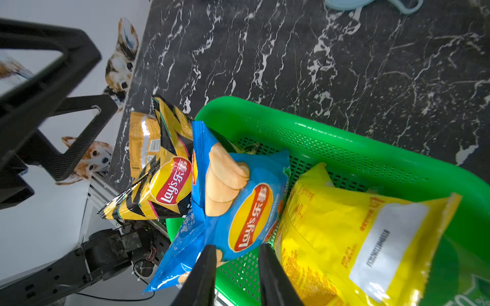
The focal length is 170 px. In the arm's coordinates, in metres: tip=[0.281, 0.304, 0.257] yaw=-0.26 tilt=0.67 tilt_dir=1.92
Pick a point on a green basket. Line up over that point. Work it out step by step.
Green basket: pixel (365, 163)
Spot straight below the gripper: (286, 200)
Offset right in the picture ≈ 0.100 m
Offset up in the picture ≈ 0.051 m
Picture right, in the arm's axes = (cos(yaw), sin(yaw)) = (cos(-0.26), sin(-0.26)) = (0.966, -0.257)
Picture up, in the arm's axes = (-sin(yaw), cos(yaw)) = (0.257, 0.966)
Move = offset right · picture right + offset up · picture up = 0.100 · (0.966, -0.257) + 0.051 · (0.257, 0.966) = (0.110, 0.024) m
New position = tip + move = (0.281, 0.304) + (0.110, 0.024) = (0.391, 0.328) m
Length of the move = √(0.110² + 0.024²) = 0.113 m
Lined up before the move (within 0.02 m)? 0.113 ≥ 0.02, so no
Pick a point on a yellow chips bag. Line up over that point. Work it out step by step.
Yellow chips bag: pixel (356, 242)
Spot straight below the gripper: (286, 200)
Offset right in the picture ≈ 0.067 m
Offset up in the picture ≈ -0.006 m
Picture right, in the arm's axes = (cos(yaw), sin(yaw)) = (cos(-0.26), sin(-0.26)) = (0.966, -0.257)
Picture up, in the arm's axes = (-sin(yaw), cos(yaw)) = (0.257, 0.966)
Move = offset right · picture right + offset up · picture up = 0.067 · (0.966, -0.257) + (-0.006) · (0.257, 0.966) = (0.063, -0.023) m
New position = tip + move = (0.281, 0.304) + (0.063, -0.023) = (0.344, 0.281) m
Length of the move = √(0.063² + (-0.023)²) = 0.067 m
Lined up before the move (within 0.02 m)? 0.067 ≥ 0.02, so no
